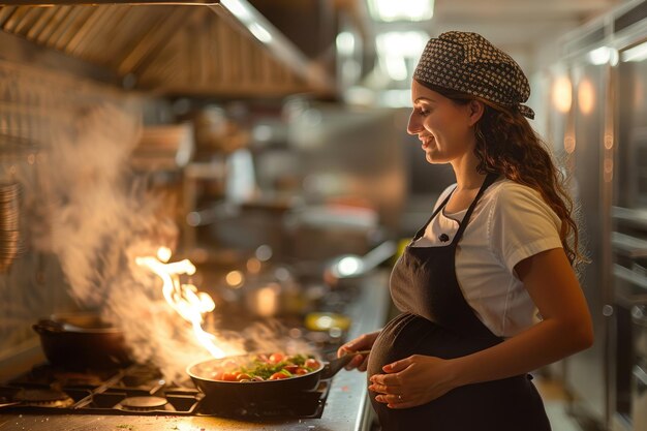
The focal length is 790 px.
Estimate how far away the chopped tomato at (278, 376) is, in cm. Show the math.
Endpoints: (268, 379), (290, 375)
True size ≈ 5.2 cm
Size in the image = sqrt((290 - 268)^2 + (379 - 375)^2) = 22 px
Depth = focal length * true size / size in the image = 790 * 5.2 / 22 = 186.7 cm
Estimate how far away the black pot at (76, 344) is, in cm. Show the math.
Endpoints: (39, 340), (125, 340)
True size ≈ 23.6 cm
Size in the image = 125 - 39 = 86 px
Depth = focal length * true size / size in the image = 790 * 23.6 / 86 = 216.8 cm
